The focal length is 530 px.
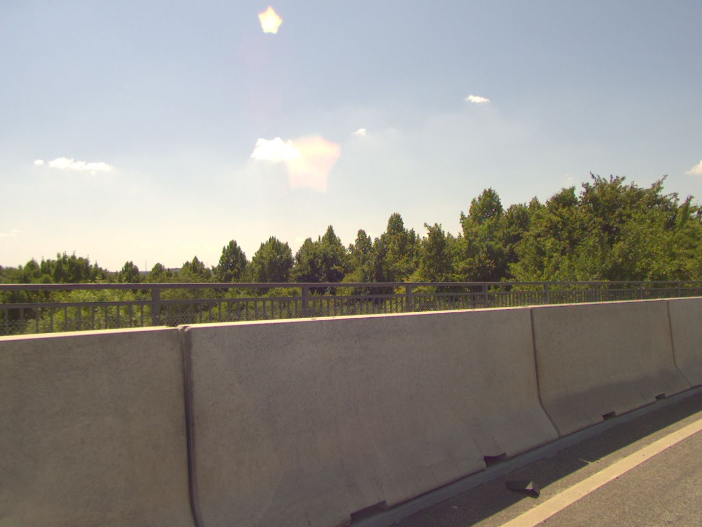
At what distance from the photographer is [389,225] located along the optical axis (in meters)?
53.6

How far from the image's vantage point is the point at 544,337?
5132mm

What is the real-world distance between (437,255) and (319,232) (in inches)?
896

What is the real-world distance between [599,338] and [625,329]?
0.65 metres

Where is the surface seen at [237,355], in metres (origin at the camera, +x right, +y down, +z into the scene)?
(-12.08, 9.42, 55.53)

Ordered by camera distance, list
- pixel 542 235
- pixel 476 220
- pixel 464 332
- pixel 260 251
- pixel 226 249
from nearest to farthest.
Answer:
pixel 464 332
pixel 542 235
pixel 476 220
pixel 260 251
pixel 226 249

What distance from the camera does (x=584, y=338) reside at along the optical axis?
18.6ft

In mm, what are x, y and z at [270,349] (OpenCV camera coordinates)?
(-6576, 6668, 42445)

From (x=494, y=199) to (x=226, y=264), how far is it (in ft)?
148

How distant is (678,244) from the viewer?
2172 cm

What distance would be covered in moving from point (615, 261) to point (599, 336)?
42.8 feet

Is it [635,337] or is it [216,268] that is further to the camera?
[216,268]

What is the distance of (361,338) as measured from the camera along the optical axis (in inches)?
1545

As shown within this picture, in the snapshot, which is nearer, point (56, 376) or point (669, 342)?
point (669, 342)

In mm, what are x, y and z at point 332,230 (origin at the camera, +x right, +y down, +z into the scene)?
(-2252, -3646, 61761)

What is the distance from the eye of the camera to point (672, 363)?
7.17 m

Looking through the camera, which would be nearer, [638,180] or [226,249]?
[638,180]

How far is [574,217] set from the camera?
92.9 feet

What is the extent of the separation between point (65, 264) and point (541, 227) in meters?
37.8

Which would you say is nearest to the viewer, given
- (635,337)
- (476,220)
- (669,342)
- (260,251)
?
(635,337)

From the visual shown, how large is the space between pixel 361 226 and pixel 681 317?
58958 millimetres

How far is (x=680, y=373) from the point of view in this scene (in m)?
7.16

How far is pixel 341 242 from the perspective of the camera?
6273 cm
